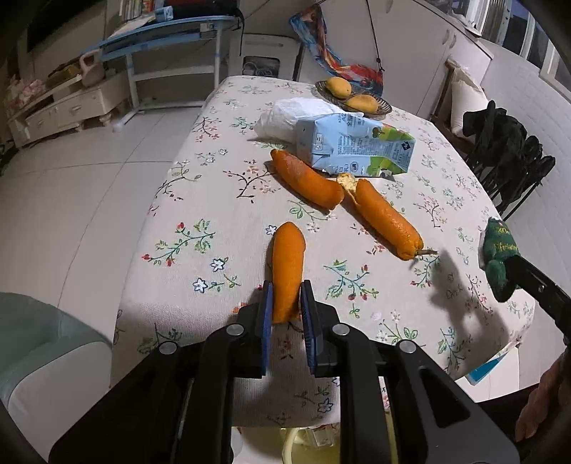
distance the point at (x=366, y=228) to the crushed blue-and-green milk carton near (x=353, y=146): 8.3 cm
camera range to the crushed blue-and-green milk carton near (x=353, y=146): 19.5 cm
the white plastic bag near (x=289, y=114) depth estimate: 19.3 cm
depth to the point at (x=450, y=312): 13.8 cm
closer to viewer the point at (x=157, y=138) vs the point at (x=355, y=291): the point at (x=355, y=291)
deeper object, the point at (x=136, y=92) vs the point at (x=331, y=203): the point at (x=136, y=92)
